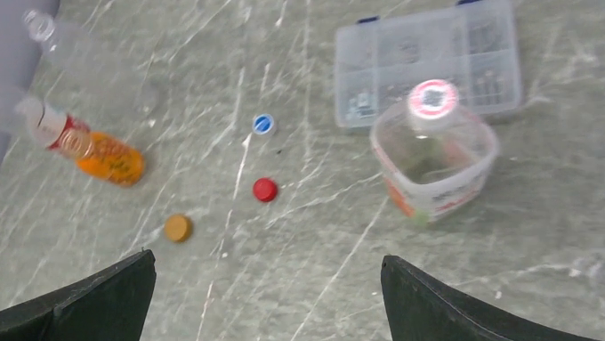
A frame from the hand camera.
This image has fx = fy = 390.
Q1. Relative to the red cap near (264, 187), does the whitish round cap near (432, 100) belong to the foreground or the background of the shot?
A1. the foreground

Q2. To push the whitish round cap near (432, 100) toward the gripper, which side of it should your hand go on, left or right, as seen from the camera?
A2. right

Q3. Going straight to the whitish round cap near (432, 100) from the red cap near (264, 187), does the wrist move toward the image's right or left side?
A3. right

